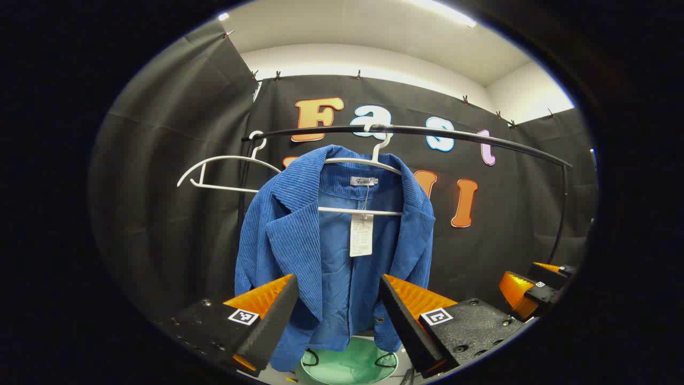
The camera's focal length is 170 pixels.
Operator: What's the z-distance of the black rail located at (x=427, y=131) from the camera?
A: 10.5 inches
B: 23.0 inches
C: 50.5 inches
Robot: A
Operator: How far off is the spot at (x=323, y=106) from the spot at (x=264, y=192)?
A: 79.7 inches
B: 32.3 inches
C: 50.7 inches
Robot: B
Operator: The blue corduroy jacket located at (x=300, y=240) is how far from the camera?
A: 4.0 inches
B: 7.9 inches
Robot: B
